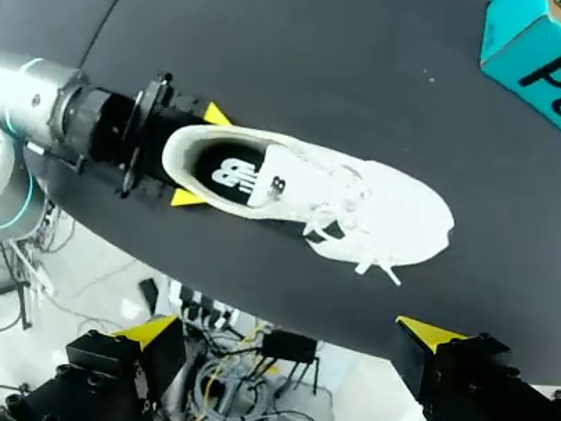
the loose shoe seen at [317, 190] range from camera: 22.4 cm
the spot at [269, 279] vs the spot at [139, 279] nearer camera: the spot at [269, 279]
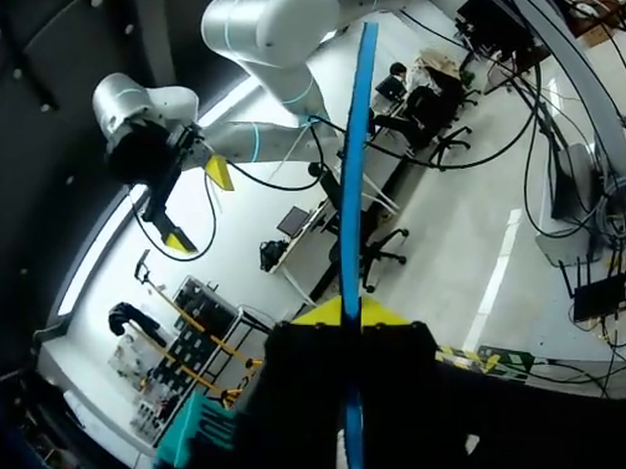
the insole seen at [354, 186] range from camera: 9.4 cm
the spot at [296, 299] vs the spot at [250, 134] nearer camera: the spot at [250, 134]
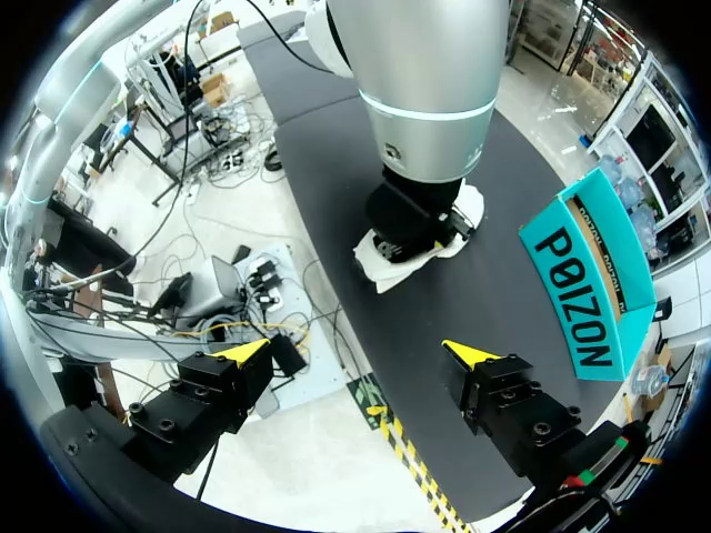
the shoe seen at [388, 272] range from camera: 36.0 cm
the spot at [176, 229] vs the spot at [460, 104] nearer camera: the spot at [460, 104]
